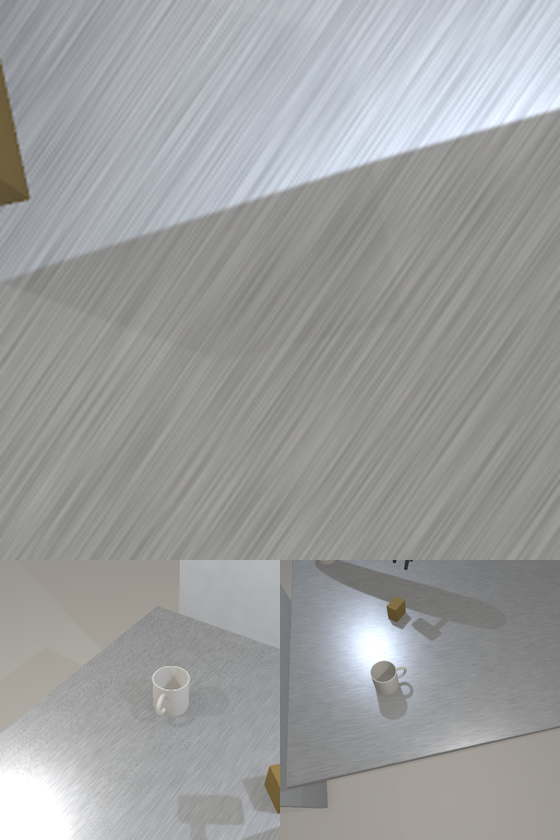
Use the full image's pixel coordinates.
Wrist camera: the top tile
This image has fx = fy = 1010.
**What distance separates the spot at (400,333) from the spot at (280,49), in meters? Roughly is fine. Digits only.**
0.08

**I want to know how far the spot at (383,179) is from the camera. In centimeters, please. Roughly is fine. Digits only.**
27

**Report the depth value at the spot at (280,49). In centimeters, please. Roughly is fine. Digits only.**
27

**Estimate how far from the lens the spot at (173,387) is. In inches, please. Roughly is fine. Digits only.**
10

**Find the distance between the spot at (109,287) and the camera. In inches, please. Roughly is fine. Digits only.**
10

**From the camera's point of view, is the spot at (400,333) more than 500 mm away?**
No.

